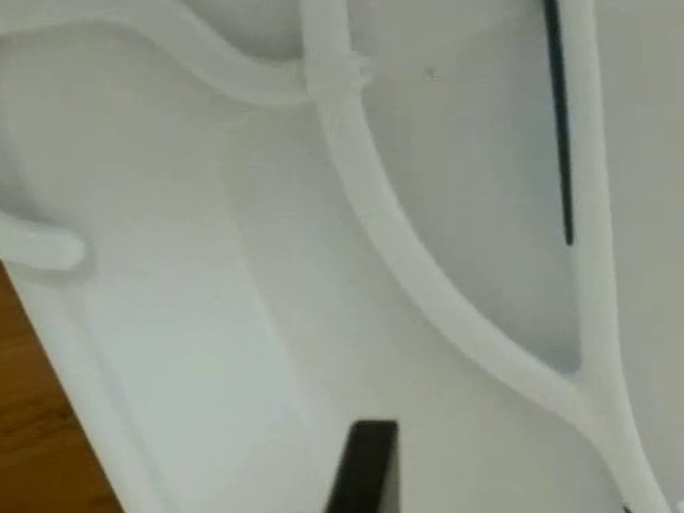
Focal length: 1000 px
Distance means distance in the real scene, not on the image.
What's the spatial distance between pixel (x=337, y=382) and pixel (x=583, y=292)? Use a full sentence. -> Pixel (x=337, y=382) and pixel (x=583, y=292) are 6.4 centimetres apart.
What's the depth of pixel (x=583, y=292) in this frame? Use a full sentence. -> Relative to the camera, pixel (x=583, y=292) sits at a depth of 23.8 centimetres.
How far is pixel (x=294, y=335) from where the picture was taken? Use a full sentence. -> In this image, the depth of pixel (x=294, y=335) is roughly 24.3 centimetres.
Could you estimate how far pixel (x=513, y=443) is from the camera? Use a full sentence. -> In this image, the depth of pixel (x=513, y=443) is roughly 25.2 centimetres.
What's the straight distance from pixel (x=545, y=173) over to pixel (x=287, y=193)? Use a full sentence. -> Pixel (x=287, y=193) lies at a distance from pixel (x=545, y=173) of about 5.8 centimetres.
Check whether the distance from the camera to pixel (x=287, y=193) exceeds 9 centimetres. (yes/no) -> yes
